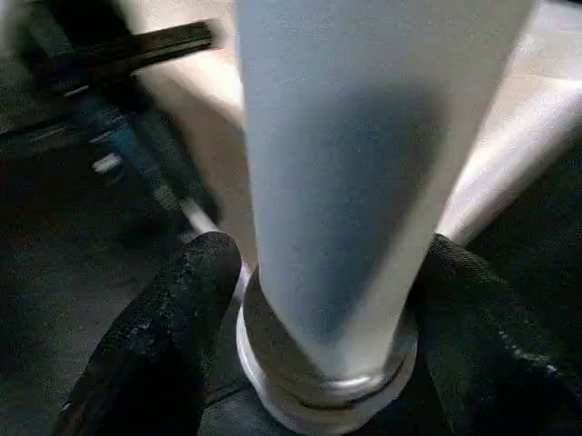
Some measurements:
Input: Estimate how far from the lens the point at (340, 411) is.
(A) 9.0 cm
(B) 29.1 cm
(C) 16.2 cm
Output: (A)
